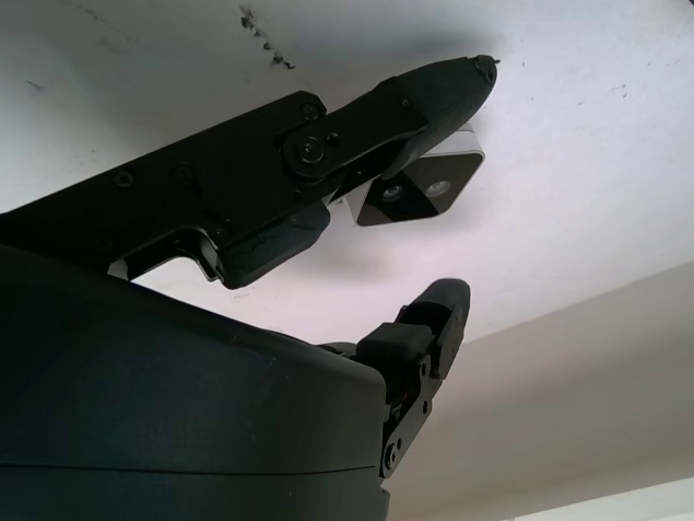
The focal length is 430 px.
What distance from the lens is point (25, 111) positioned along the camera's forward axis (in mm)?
111

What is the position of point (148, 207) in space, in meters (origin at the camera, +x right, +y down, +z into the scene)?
(-0.035, -0.009, 0.075)

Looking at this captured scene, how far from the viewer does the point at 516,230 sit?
26.9 centimetres

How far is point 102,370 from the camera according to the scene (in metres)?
0.052

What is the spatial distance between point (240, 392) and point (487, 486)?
0.684 meters

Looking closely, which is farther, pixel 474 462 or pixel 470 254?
pixel 474 462

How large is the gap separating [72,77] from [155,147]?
3.0cm

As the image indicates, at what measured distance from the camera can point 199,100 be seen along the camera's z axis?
12.1cm

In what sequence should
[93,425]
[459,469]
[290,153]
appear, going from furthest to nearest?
[459,469] > [290,153] > [93,425]

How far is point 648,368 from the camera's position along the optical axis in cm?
53.1

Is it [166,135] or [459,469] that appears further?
[459,469]

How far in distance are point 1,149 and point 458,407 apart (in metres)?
0.635

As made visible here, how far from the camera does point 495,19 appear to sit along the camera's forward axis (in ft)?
0.400

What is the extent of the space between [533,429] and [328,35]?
0.624 m

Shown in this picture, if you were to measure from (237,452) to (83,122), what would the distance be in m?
0.102

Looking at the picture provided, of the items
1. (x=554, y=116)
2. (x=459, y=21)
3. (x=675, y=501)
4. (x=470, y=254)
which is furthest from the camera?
(x=675, y=501)

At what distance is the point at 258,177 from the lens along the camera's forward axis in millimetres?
84

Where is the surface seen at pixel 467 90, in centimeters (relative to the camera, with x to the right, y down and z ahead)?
(3.0, -4.2, 10.5)

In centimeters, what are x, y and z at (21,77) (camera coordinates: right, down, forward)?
(-7.7, -4.4, 10.3)

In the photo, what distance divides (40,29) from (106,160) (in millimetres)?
43

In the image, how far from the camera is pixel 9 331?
46 mm

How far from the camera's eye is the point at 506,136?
17.4cm

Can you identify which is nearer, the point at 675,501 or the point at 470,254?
the point at 470,254
